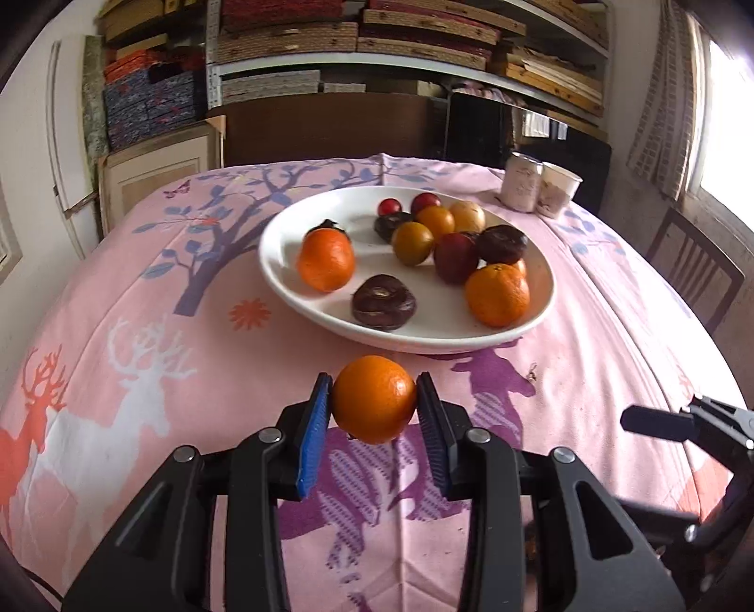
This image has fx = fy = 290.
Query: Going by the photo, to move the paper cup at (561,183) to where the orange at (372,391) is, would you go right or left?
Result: Left.
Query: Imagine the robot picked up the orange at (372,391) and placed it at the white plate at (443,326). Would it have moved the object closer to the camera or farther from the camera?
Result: Farther.
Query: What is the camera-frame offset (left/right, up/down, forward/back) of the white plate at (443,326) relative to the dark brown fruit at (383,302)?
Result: Right: 44 millimetres, down: 16 millimetres and forward: 21 millimetres.
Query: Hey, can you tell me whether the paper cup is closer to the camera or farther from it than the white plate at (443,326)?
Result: Farther.
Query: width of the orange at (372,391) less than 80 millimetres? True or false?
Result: True.
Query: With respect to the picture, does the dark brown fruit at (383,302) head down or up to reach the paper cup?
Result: Up.
